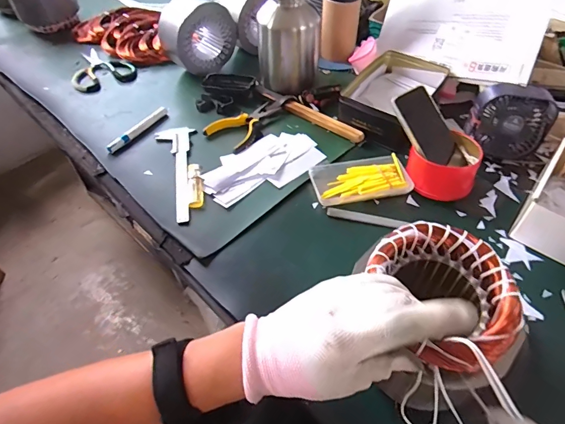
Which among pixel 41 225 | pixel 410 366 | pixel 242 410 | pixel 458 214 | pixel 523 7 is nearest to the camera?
pixel 410 366

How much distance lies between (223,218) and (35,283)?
1.149 meters

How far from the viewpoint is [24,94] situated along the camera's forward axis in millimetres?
812

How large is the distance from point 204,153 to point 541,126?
22.19 inches

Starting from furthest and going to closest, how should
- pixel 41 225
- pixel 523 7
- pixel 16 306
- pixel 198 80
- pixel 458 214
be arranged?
pixel 41 225 > pixel 16 306 > pixel 198 80 > pixel 523 7 > pixel 458 214

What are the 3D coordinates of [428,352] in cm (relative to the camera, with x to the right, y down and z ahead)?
(11.4, 10.9, 30.4)

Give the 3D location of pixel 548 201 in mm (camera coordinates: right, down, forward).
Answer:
(373, -16, 530)

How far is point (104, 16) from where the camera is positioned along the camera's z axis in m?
0.983

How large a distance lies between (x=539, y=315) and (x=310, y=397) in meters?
0.336

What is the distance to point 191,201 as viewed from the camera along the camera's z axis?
59.2cm

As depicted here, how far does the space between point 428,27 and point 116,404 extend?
82.1 centimetres

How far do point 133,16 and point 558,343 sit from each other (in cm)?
110.0

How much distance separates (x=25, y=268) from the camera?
4.626 feet

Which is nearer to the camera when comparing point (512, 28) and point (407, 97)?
point (407, 97)

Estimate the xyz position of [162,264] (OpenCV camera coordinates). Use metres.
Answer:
(-0.442, 0.191, 1.440)

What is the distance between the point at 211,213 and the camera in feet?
1.896

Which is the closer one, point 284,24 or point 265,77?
point 284,24

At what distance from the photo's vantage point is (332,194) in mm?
593

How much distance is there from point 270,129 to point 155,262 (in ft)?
2.984

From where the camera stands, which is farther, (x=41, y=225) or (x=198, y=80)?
(x=41, y=225)

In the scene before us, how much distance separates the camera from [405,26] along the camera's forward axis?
2.659ft

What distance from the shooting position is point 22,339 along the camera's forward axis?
1276 mm

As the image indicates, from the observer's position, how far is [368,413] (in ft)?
1.258
